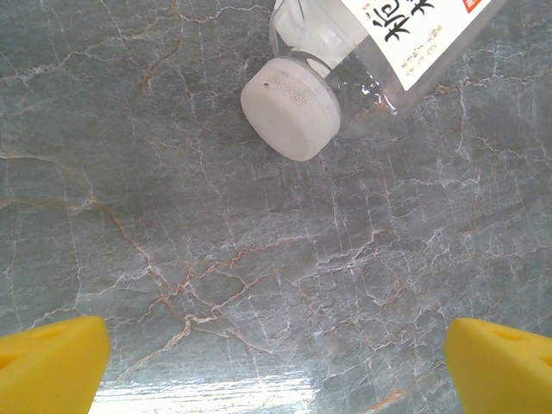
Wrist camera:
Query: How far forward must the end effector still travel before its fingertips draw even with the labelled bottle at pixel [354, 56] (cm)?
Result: 7.0 cm
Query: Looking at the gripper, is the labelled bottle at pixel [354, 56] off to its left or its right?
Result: right
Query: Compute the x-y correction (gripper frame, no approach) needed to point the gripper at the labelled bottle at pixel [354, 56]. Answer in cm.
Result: right 2.9 cm, up 6.8 cm
